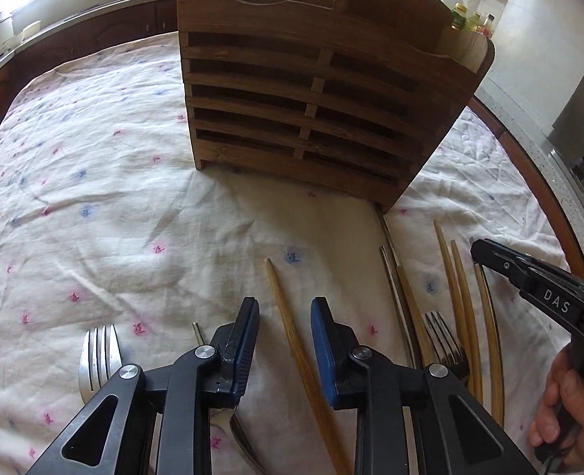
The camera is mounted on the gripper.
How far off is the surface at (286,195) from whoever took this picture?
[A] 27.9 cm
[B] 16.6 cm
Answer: B
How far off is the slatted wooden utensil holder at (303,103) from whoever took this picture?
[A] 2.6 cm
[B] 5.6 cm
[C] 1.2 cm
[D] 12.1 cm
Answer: D
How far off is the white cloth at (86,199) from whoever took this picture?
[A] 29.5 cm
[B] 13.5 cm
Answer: B
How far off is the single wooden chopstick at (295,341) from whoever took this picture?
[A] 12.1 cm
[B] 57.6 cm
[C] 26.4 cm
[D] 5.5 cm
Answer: A
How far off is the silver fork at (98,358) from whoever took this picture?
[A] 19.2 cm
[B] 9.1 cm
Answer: B
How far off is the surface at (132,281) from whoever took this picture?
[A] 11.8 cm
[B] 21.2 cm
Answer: A
